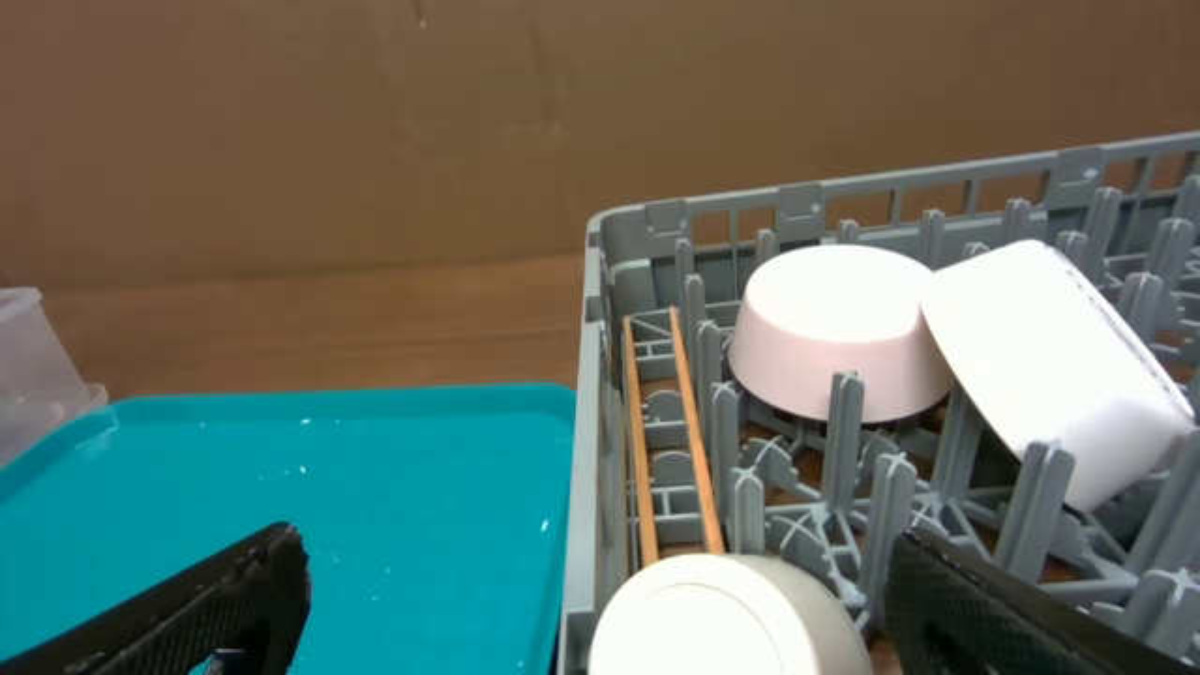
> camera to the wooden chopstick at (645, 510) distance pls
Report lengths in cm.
28.9 centimetres
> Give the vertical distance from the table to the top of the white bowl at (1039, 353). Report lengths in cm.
12.3 centimetres
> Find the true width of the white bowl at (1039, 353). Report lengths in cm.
6.6 centimetres
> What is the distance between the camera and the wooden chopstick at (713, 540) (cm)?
26.4 centimetres
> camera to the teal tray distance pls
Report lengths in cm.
33.6 centimetres
